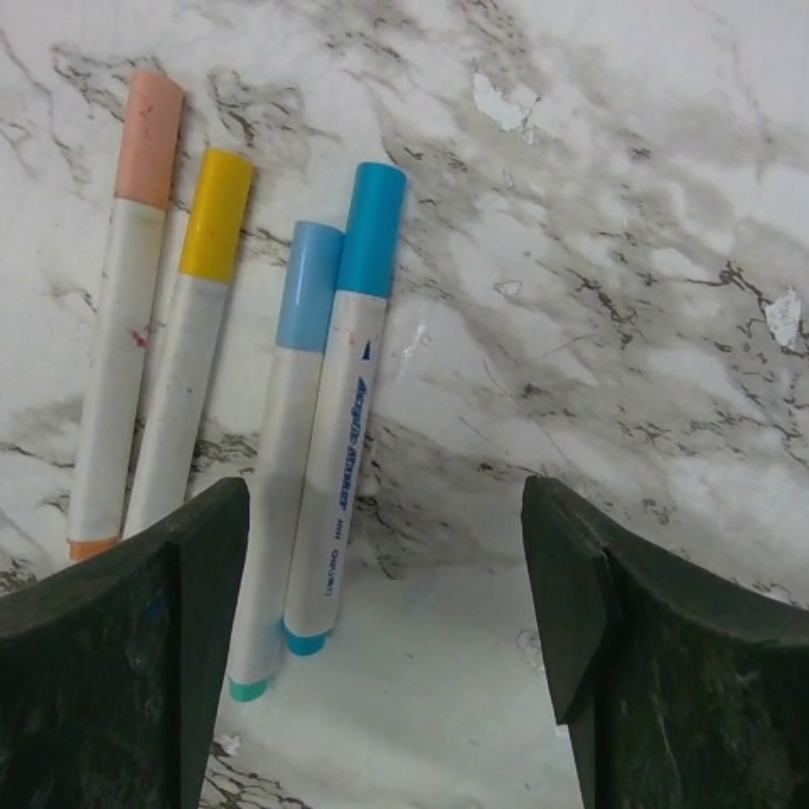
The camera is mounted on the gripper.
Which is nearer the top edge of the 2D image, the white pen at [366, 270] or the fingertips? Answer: The white pen at [366, 270] is nearer the top of the 2D image than the fingertips.
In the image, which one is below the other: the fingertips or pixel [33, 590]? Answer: In the image, pixel [33, 590] is below the fingertips.
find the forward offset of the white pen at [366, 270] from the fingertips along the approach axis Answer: I'd say 4.4cm.
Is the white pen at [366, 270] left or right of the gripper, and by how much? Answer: For the white pen at [366, 270]: 0.4cm left.
